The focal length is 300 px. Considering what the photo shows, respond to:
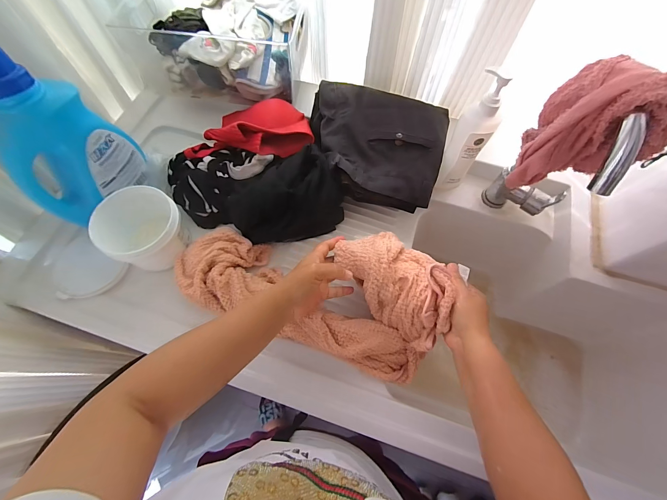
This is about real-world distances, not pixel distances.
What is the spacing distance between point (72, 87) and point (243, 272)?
0.36 metres

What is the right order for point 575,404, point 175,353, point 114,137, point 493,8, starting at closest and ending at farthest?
point 175,353 → point 493,8 → point 114,137 → point 575,404

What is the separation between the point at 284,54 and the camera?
555mm

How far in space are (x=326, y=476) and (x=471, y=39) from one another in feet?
2.13

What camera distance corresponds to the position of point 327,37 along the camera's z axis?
23.87 inches

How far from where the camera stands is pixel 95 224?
1.643ft

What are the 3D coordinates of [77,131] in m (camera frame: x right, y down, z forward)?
(-0.383, -0.177, 0.456)

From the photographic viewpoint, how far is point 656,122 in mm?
307

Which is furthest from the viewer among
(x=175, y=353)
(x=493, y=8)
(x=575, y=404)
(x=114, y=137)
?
(x=575, y=404)

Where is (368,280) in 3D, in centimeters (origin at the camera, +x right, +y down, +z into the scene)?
(5.1, 4.5, 44.1)

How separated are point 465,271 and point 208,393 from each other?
0.38 meters

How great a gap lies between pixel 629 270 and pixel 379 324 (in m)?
0.42

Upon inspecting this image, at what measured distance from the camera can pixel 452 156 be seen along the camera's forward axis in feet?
1.80

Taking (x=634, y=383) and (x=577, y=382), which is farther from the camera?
(x=577, y=382)

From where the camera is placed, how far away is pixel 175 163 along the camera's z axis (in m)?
0.60

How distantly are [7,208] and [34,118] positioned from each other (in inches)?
12.49

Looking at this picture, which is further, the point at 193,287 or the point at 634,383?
the point at 634,383

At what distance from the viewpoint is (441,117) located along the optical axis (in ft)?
1.89

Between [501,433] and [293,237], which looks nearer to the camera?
[501,433]

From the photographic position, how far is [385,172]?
1.891 ft

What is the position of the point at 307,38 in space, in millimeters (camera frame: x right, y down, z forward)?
(-59, -487, 701)

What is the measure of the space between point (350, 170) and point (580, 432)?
71.0cm

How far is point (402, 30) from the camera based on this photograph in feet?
1.74
